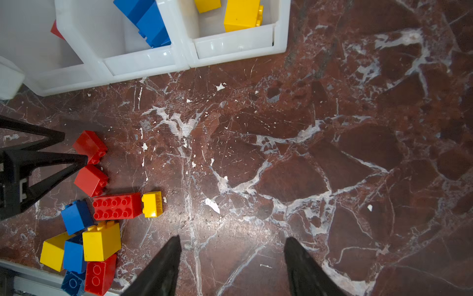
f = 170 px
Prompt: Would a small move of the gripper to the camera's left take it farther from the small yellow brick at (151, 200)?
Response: no

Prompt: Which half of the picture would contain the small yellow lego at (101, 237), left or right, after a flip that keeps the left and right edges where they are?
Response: left

